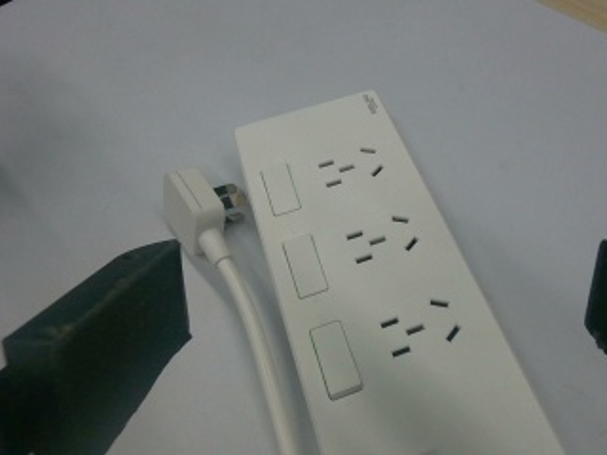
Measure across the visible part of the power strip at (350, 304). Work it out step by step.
True span: about 8.4 cm
Opposite edges: (286, 324), (470, 270)
Span in the image = sqrt((470 - 286)^2 + (324 - 270)^2) = 192 px
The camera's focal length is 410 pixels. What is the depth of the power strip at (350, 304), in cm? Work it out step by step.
Distance = focal length * true span / span in the image = 410 * 8.4 / 192 = 17.9 cm
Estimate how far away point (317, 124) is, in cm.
22.6
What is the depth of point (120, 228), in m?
0.226
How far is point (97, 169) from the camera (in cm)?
24.6
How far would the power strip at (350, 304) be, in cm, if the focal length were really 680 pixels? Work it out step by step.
Distance = focal length * true span / span in the image = 680 * 8.4 / 192 = 29.8 cm
